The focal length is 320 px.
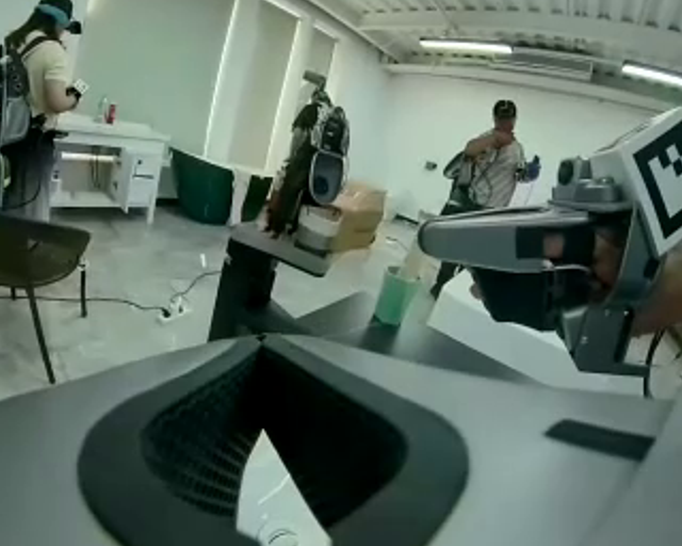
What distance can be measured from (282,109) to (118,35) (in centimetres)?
222.4

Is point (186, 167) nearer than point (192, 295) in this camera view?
No

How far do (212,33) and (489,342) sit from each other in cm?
350.8

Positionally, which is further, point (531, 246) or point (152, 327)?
point (152, 327)

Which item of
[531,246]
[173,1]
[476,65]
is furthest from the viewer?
[476,65]

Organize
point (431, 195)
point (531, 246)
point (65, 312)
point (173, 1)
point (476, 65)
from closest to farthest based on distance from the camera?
point (531, 246) → point (65, 312) → point (173, 1) → point (476, 65) → point (431, 195)

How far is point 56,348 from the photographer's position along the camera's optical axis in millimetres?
1044

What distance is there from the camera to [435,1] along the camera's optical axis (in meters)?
2.646

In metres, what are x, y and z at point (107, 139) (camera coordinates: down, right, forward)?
(-0.925, -1.702, 1.804)

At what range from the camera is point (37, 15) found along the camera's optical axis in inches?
28.27

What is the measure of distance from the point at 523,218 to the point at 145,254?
2.267 metres

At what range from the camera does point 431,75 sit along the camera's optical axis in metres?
4.505

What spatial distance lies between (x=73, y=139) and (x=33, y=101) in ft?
3.094

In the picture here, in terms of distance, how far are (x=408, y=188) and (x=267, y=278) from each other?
17.050 ft

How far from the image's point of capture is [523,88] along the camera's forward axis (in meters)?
3.945

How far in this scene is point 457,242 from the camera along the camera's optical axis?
214 millimetres

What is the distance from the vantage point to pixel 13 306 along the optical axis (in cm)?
105.9

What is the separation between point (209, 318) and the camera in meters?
1.672

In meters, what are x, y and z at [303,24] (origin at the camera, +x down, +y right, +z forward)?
(-3.107, -0.318, 3.282)

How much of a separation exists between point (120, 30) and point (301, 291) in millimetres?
2728

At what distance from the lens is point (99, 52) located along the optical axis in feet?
5.741

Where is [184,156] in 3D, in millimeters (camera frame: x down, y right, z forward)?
(-1016, -1391, 2513)

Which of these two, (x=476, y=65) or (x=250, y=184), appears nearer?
(x=250, y=184)
